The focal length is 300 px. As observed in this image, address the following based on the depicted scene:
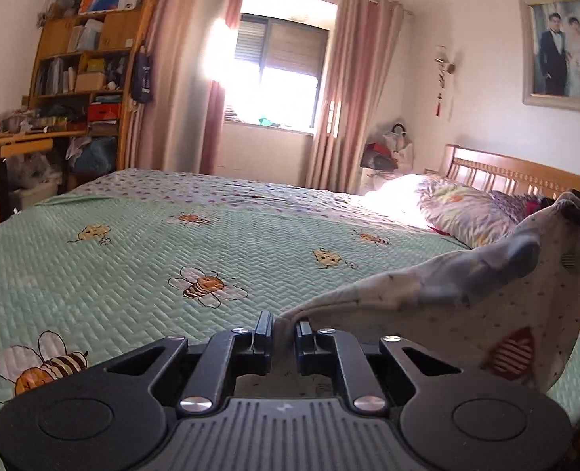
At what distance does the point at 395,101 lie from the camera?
101.18 inches

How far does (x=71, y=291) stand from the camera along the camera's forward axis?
372mm

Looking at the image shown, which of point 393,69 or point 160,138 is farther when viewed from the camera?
point 393,69

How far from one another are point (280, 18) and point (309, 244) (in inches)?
110.42

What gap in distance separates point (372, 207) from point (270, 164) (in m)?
1.666

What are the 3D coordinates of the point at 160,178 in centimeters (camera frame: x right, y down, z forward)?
(-60.9, -27.4, 128.7)

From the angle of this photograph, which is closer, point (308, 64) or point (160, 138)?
point (160, 138)

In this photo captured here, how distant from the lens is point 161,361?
0.241 feet

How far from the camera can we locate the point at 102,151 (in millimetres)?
1896

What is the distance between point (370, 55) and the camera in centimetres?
233.9

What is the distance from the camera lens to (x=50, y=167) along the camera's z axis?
1.675 m

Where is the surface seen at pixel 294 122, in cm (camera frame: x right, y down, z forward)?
(5.0, -106.2, 266.1)

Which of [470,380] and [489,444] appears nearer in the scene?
[489,444]

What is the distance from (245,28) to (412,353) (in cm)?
316.9

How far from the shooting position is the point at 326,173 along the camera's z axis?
2.652 metres

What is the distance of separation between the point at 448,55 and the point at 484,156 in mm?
1266

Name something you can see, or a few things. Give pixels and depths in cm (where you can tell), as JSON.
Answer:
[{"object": "bright window", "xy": [276, 77]}, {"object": "cream garment", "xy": [489, 299]}, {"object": "mint quilt", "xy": [129, 275], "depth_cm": 45.1}, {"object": "wooden headboard", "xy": [517, 172]}]

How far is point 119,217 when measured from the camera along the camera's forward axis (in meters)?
0.719
